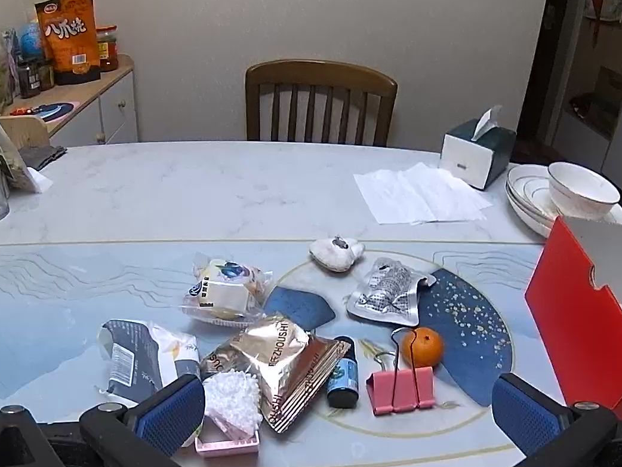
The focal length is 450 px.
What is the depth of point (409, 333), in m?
0.396
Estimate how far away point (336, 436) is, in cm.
32.7
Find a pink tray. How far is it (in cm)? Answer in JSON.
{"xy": [228, 448], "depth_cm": 28.4}
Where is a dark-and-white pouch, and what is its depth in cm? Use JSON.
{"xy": [141, 356], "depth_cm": 29.3}
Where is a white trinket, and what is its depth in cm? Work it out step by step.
Pixel: (336, 253)
Edge pixels: (309, 249), (359, 260)
Apparent span = sqrt((359 - 309)^2 + (260 - 249)^2) = 51 px
Physical span: about 5.6 cm
Distance = focal length * physical span / apparent span = 450 * 5.6 / 51 = 49.4 cm
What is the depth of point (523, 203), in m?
0.576
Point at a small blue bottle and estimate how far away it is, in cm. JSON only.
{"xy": [342, 381], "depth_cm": 34.1}
